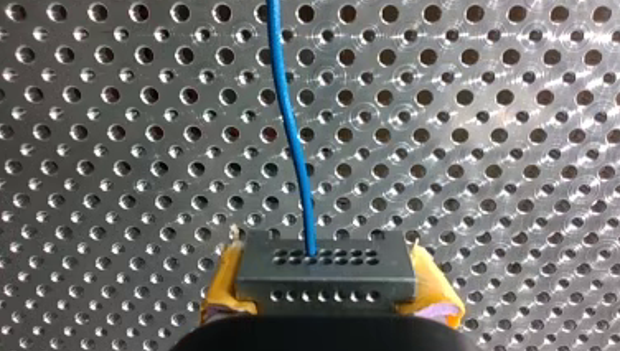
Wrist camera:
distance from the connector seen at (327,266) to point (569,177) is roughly 8.1 inches
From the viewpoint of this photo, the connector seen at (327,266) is 4.5 inches away.
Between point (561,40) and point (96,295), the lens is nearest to point (561,40).
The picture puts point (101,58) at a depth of 10.0 inches.
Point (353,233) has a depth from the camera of 11.1 inches.
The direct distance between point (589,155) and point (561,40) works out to 2.5 inches.
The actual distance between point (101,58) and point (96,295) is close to 5.6 inches.
